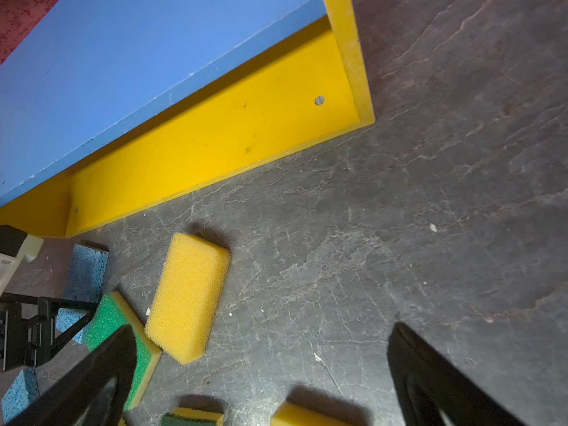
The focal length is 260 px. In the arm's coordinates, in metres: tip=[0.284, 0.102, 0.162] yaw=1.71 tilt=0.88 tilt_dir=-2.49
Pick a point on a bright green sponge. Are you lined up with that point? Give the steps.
Bright green sponge: pixel (115, 314)
Going straight down, the gripper lands at: (349, 303)
Gap right in the image ≈ -0.284 m
Gap up in the image ≈ -0.026 m
Image right, in the arm's axes = (cos(yaw), sin(yaw)) = (cos(1.71), sin(1.71)) = (-0.139, 0.990)
Image up, in the arm's axes = (-sin(yaw), cos(yaw)) = (-0.990, -0.139)
Move = gap right × image right + gap up × image up = -0.284 × (-0.139, 0.990) + (-0.026) × (-0.990, -0.139) = (0.065, -0.278) m
Target = tip + move = (0.284, 0.102) + (0.065, -0.278) = (0.349, -0.176) m
Length of the move = √(0.065² + (-0.278)²) = 0.285 m
Lined up (within 0.02 m)? 0.285 ≥ 0.02, so no
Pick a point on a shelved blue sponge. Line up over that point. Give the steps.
Shelved blue sponge: pixel (87, 271)
Going straight down, the gripper lands at: (349, 303)
Gap right in the image ≈ -0.383 m
Gap up in the image ≈ 0.023 m
Image right, in the arm's axes = (cos(yaw), sin(yaw)) = (cos(1.71), sin(1.71)) = (-0.139, 0.990)
Image up, in the arm's axes = (-sin(yaw), cos(yaw)) = (-0.990, -0.139)
Move = gap right × image right + gap up × image up = -0.383 × (-0.139, 0.990) + 0.023 × (-0.990, -0.139) = (0.030, -0.382) m
Target = tip + move = (0.284, 0.102) + (0.030, -0.382) = (0.314, -0.280) m
Length of the move = √(0.030² + (-0.382)²) = 0.383 m
Already lined up (within 0.02 m)? 0.383 ≥ 0.02, so no
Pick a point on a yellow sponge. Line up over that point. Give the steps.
Yellow sponge: pixel (197, 263)
Going straight down, the gripper lands at: (349, 303)
Gap right in the image ≈ -0.146 m
Gap up in the image ≈ 0.032 m
Image right, in the arm's axes = (cos(yaw), sin(yaw)) = (cos(1.71), sin(1.71)) = (-0.139, 0.990)
Image up, in the arm's axes = (-sin(yaw), cos(yaw)) = (-0.990, -0.139)
Move = gap right × image right + gap up × image up = -0.146 × (-0.139, 0.990) + 0.032 × (-0.990, -0.139) = (-0.011, -0.149) m
Target = tip + move = (0.284, 0.102) + (-0.011, -0.149) = (0.273, -0.047) m
Length of the move = √((-0.011)² + (-0.149)²) = 0.149 m
Already lined up (within 0.02 m)? 0.149 ≥ 0.02, so no
